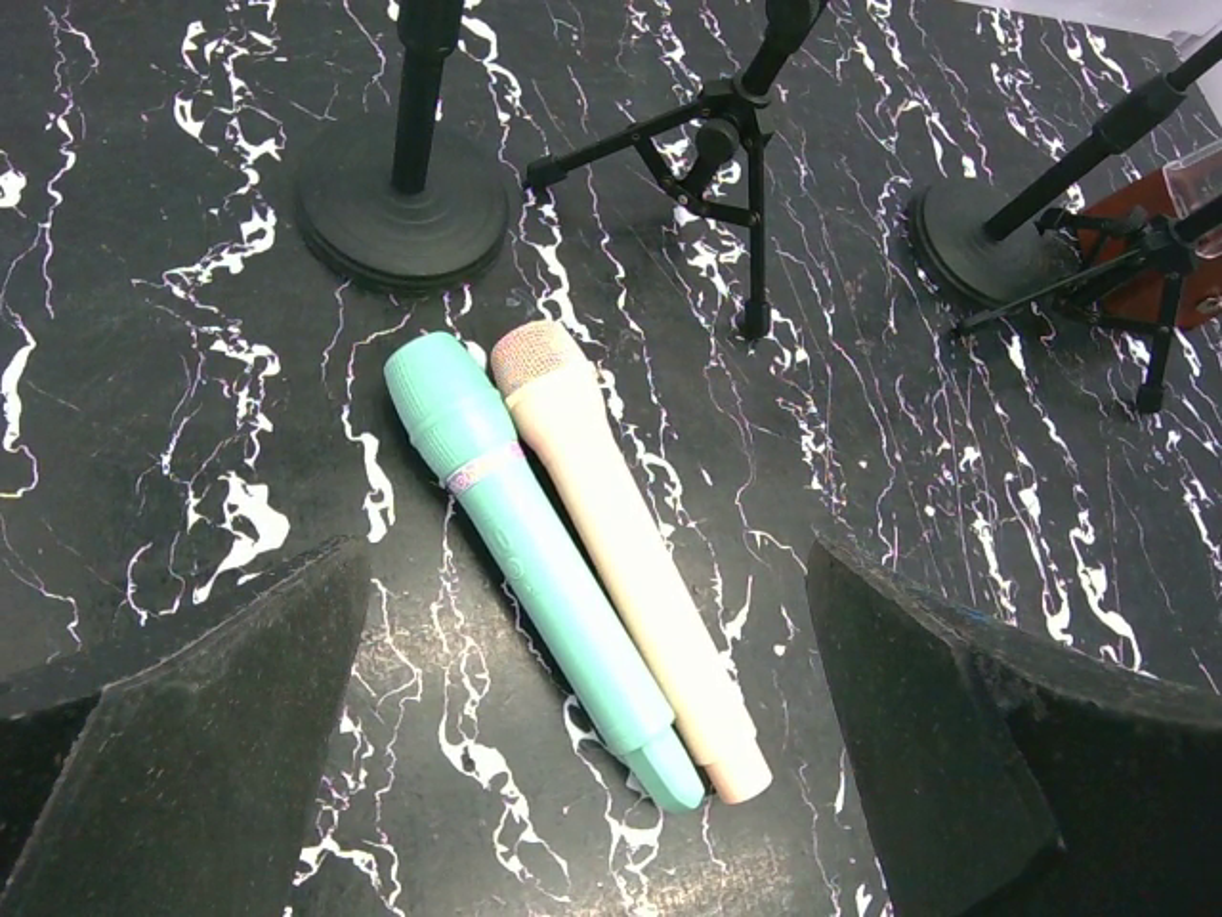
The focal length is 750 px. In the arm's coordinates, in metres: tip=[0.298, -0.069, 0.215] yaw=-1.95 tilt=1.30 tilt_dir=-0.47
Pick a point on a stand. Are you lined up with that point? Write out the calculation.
Stand: pixel (732, 106)
Spot straight below the gripper: (448, 682)
Offset right in the image ≈ 0.104 m
Offset up in the image ≈ 0.269 m
Image right, in the arm's axes = (cos(yaw), sin(yaw)) = (cos(-1.95), sin(-1.95)) = (-0.370, -0.929)
Image up, in the arm's axes = (-sin(yaw), cos(yaw)) = (0.929, -0.370)
Move = offset right × image right + offset up × image up = 0.104 × (-0.370, -0.929) + 0.269 × (0.929, -0.370) = (0.211, -0.196) m
New position = tip + move = (0.298, -0.069) + (0.211, -0.196) = (0.509, -0.265) m
Distance to move = √(0.211² + (-0.196)²) = 0.288 m
Lined up (within 0.02 m)? 0.288 ≥ 0.02, so no
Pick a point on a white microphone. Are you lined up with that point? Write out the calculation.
White microphone: pixel (545, 377)
Spot straight below the gripper: (448, 682)
Offset right in the image ≈ 0.026 m
Offset up in the image ≈ 0.128 m
Image right, in the arm's axes = (cos(yaw), sin(yaw)) = (cos(-1.95), sin(-1.95)) = (-0.370, -0.929)
Image up, in the arm's axes = (-sin(yaw), cos(yaw)) = (0.929, -0.370)
Move = offset right × image right + offset up × image up = 0.026 × (-0.370, -0.929) + 0.128 × (0.929, -0.370) = (0.109, -0.072) m
New position = tip + move = (0.298, -0.069) + (0.109, -0.072) = (0.407, -0.141) m
Distance to move = √(0.109² + (-0.072)²) = 0.131 m
Lined up (within 0.02 m)? 0.131 ≥ 0.02, so no
